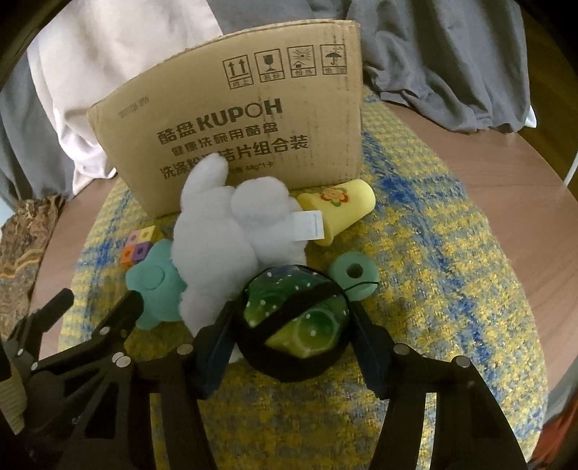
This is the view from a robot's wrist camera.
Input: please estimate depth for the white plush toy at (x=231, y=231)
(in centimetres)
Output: 12.3 cm, roughly.
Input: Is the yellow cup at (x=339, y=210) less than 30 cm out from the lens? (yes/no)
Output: Yes.
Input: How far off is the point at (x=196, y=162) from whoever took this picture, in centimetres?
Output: About 17.0 cm.
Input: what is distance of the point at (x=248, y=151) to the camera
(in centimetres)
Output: I'd estimate 16.7 cm.
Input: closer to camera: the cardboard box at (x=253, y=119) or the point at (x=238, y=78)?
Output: The point at (x=238, y=78) is closest.
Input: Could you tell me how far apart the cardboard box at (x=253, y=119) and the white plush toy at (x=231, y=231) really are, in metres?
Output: Estimated: 0.088 m.
